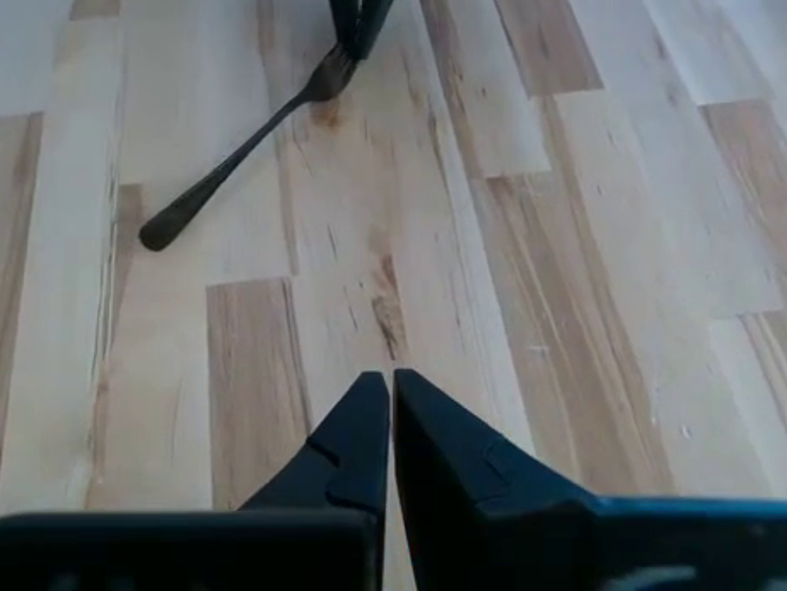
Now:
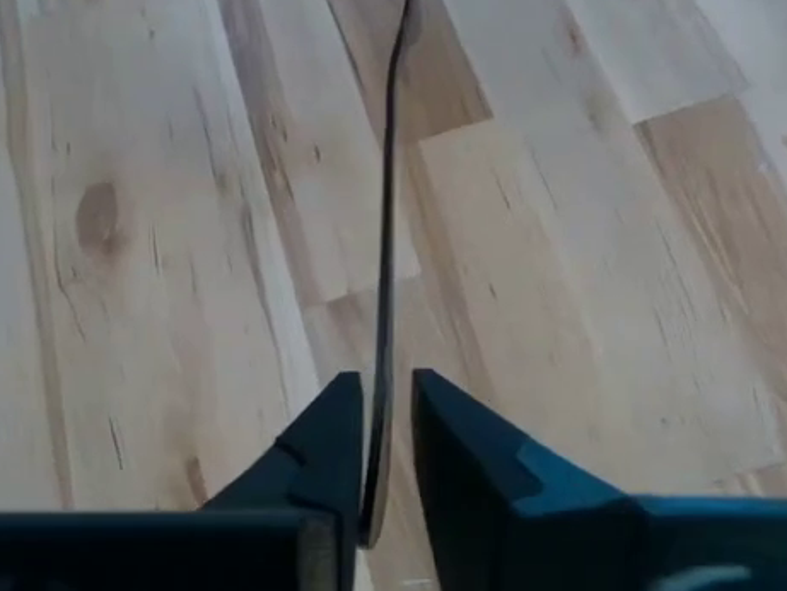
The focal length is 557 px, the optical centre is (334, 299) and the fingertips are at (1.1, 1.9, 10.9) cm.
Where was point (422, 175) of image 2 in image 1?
[556, 117]
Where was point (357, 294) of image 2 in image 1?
[509, 177]
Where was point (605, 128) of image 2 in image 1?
[679, 105]
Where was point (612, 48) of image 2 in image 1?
[685, 57]
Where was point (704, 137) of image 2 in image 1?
[744, 123]
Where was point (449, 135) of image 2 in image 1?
[574, 95]
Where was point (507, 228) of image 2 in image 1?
[612, 155]
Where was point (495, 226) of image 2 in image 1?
[603, 153]
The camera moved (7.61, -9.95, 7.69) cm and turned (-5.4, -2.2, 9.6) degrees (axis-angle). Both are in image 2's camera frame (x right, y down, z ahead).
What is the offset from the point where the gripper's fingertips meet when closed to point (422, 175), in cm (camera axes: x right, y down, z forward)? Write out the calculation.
Same point in image 1: (556, 117)
Lens distortion: small
Corrected for the turn = (556, 117) rotated by (5.4, 2.2, -9.6) degrees = (550, 15)
Parallax in y = 15 - 175 = -160 px
Pixels from centre = 15 - 299 = -284 px
Depth = (focal length * move down - pixels from centre * move ahead) / parallax = (557 * (-9.95) - (-284) * 7.69) / (-160) = (-5542.15 - (-2183.96)) / (-160) = -3358.19 / (-160) = 21.0 cm
Right of the camera = (x - centre x) * depth / focal length = (422 - 334) * 21.0 / 557 = 3.3 cm
Down from the camera = (y - centre y) * depth / focal length = (175 - 299) * 21.0 / 557 = -4.7 cm
From the fingertips = (right, down, depth) - fingertips = (3.3, -4.7, 21.0) - (1.1, 1.9, 10.9) = (2.2, -6.6, 10.1) cm
Is that point where the fingertips would close? no
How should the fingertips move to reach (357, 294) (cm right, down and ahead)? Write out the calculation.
Same point in image 1: (509, 177)
Lens distortion: small
Corrected for the turn = (509, 177) rotated by (5.4, 2.2, -9.6) degrees = (510, 88)
Parallax in y = 88 - 294 = -206 px
Pixels from centre = 88 - 299 = -211 px
Depth = (focal length * move down - pixels from centre * move ahead) / parallax = (557 * (-9.95) - (-211) * 7.69) / (-206) = (-5542.15 - (-1622.59)) / (-206) = -3919.56 / (-206) = 19.0 cm
Right of the camera = (x - centre x) * depth / focal length = (357 - 334) * 19.0 / 557 = 0.8 cm
Down from the camera = (y - centre y) * depth / focal length = (294 - 299) * 19.0 / 557 = -0.2 cm
From the fingertips = (right, down, depth) - fingertips = (0.8, -0.2, 19.0) - (1.1, 1.9, 10.9) = (-0.3, -2.1, 8.1) cm
Is that point where the fingertips would close? no
